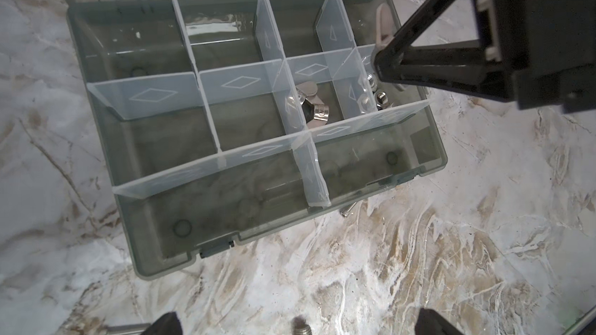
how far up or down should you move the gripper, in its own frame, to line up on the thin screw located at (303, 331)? down 4.9 in
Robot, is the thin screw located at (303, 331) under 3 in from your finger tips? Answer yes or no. no
